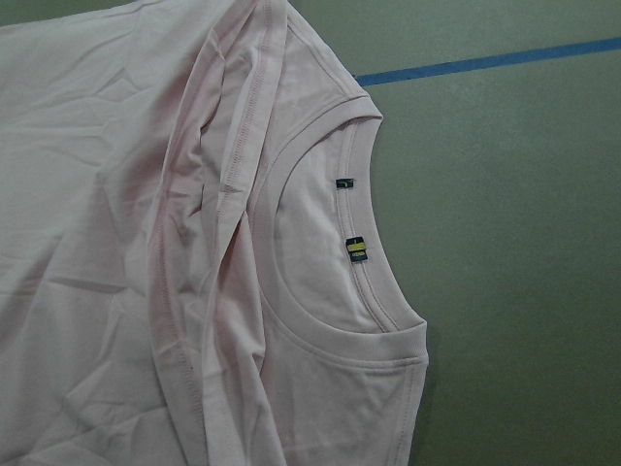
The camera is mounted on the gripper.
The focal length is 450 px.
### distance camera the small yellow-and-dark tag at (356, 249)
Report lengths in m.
0.300m

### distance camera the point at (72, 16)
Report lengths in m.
0.429m

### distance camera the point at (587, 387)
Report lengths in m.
0.251m

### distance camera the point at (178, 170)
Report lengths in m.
0.340m

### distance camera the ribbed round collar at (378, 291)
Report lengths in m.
0.289m

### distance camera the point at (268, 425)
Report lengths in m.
0.267m

